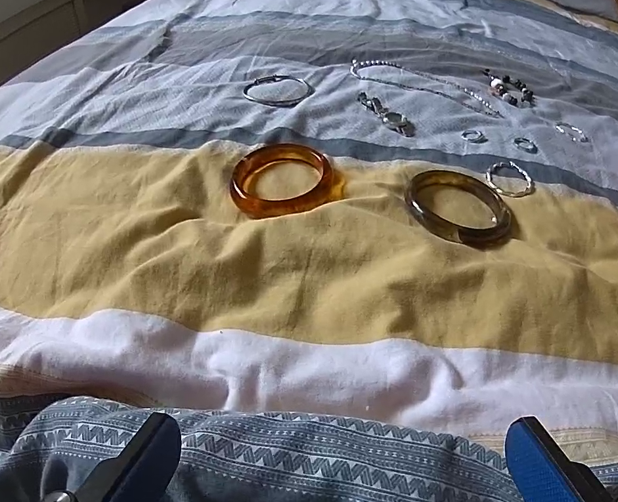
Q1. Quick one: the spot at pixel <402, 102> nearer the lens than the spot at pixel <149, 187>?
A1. nope

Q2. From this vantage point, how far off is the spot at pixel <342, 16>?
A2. 62.7 centimetres

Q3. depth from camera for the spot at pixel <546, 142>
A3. 34.5 centimetres

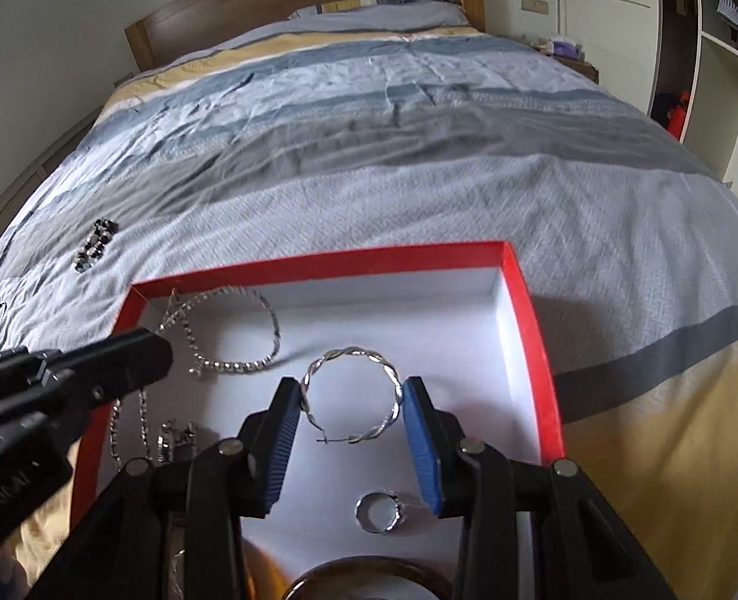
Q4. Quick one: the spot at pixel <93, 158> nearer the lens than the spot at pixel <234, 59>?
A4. yep

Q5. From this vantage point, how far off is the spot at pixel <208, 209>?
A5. 25.4 centimetres

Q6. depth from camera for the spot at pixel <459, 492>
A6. 6.6 centimetres

